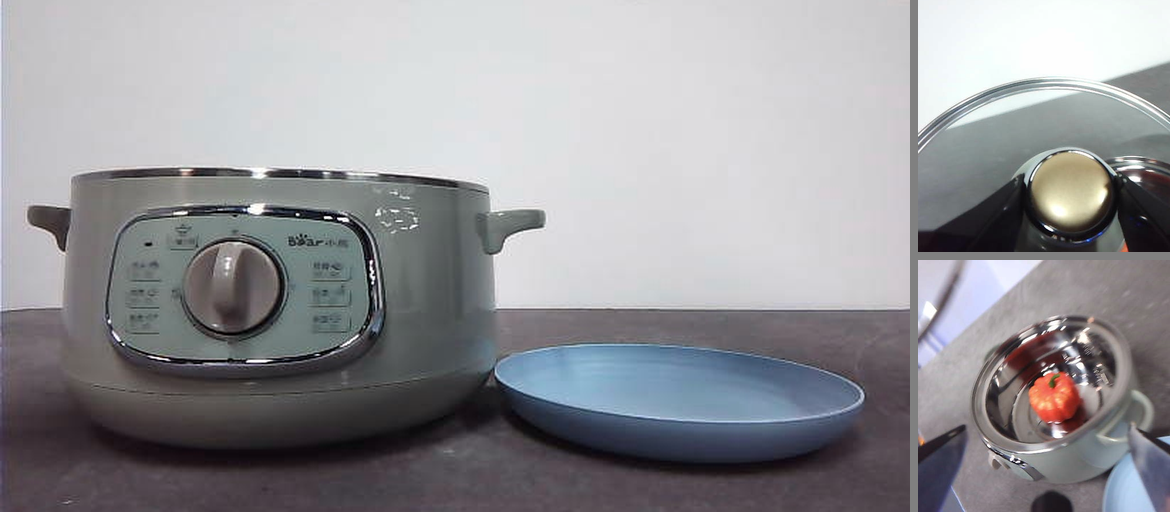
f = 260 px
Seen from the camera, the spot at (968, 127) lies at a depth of 79.1 cm.
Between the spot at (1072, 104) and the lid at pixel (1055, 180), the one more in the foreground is the lid at pixel (1055, 180).
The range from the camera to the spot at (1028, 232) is 12.0 cm.
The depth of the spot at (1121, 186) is 11.1 cm.
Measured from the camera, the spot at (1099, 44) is 73.6 cm away.
